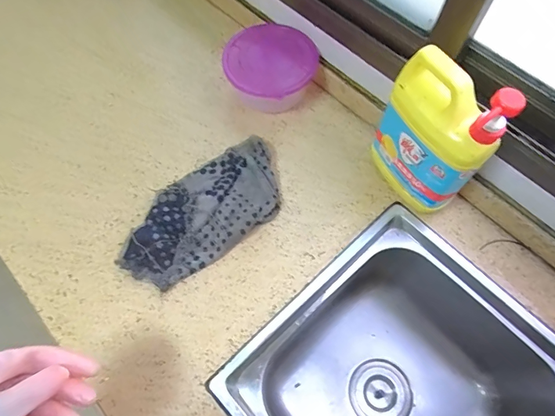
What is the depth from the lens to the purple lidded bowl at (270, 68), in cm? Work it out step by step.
Opposite edges: (221, 65), (318, 65)
True size across the line of sight ≈ 17.1 cm
Size in pixels = 318 - 221 = 97 px
Focal length ≈ 390 px
Distance from the camera = focal length · true size / size in pixels = 390 · 17.1 / 97 = 68.8 cm
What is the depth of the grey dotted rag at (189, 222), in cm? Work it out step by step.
Opposite edges: (118, 264), (274, 168)
True size across the line of sight ≈ 28.1 cm
Size in pixels = √((274 - 118)² + (264 - 168)²) = 183 px
Distance from the camera = focal length · true size / size in pixels = 390 · 28.1 / 183 = 59.9 cm
